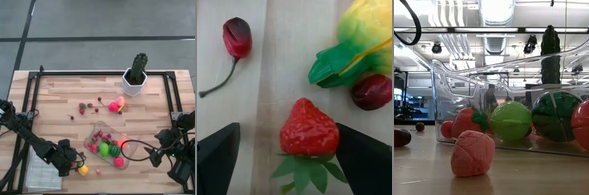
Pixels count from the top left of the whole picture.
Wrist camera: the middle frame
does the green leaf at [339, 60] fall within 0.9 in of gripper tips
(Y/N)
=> N
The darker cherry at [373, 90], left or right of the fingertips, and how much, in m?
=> It's 0.049 m right.
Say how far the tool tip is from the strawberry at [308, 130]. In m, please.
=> Estimated at 0.024 m.
